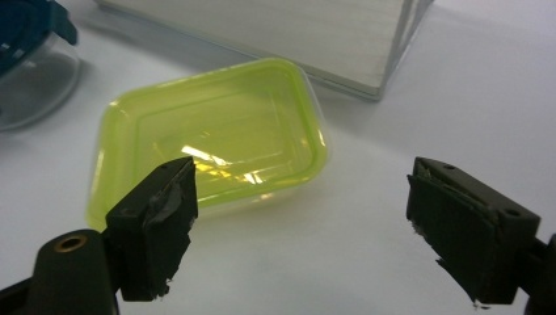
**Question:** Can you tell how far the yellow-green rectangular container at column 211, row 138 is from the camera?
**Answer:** 20.0 centimetres

